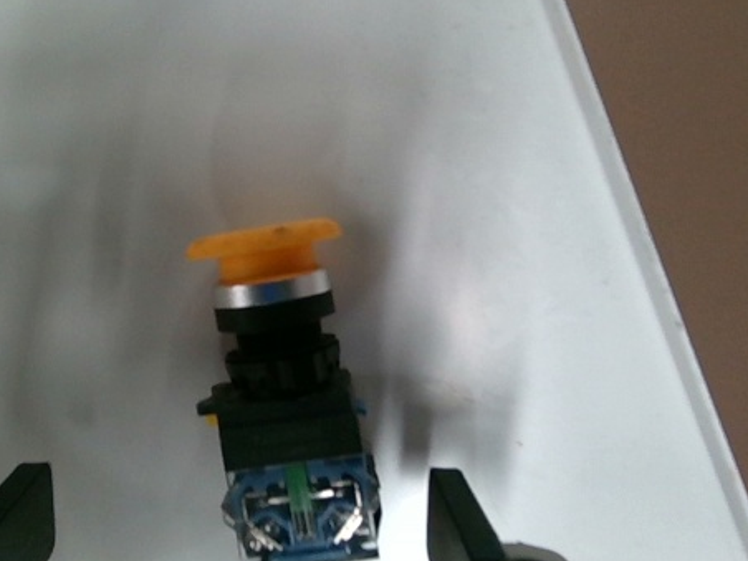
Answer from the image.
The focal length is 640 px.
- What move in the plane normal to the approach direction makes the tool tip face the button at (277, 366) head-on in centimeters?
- Right 0.8 centimeters, up 3.5 centimeters
